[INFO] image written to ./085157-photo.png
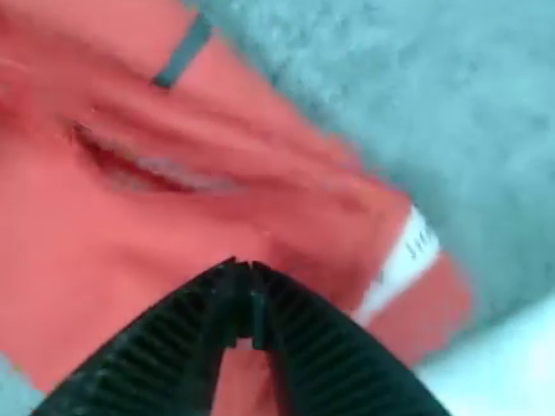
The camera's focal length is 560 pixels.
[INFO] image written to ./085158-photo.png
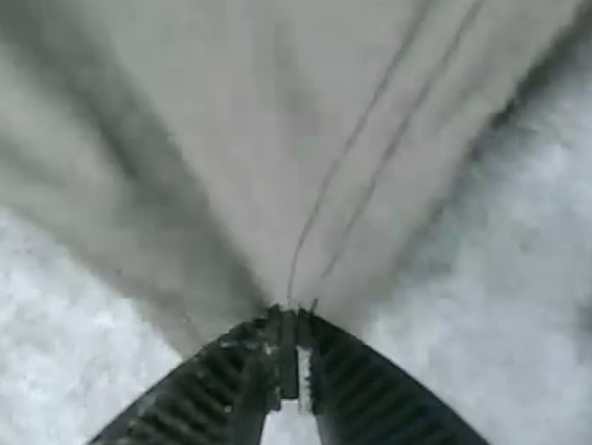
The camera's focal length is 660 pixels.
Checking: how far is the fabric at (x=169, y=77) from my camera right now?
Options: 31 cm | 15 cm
15 cm
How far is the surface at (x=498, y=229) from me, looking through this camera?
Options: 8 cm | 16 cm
16 cm
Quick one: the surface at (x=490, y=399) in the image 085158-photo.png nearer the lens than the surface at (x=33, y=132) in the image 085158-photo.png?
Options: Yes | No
No
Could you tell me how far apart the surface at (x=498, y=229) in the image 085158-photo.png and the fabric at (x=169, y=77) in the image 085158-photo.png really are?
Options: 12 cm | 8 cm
8 cm
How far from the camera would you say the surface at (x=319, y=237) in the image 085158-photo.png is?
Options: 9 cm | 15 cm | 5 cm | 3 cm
15 cm
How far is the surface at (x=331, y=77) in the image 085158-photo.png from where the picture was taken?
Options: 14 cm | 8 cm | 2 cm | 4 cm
14 cm
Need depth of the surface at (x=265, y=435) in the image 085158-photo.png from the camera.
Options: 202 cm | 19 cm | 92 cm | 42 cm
19 cm
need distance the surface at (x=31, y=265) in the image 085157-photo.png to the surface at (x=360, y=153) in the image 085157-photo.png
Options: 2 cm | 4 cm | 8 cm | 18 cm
8 cm
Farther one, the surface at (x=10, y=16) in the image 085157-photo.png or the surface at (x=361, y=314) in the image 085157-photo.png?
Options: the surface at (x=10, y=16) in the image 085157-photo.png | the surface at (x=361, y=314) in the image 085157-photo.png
the surface at (x=361, y=314) in the image 085157-photo.png
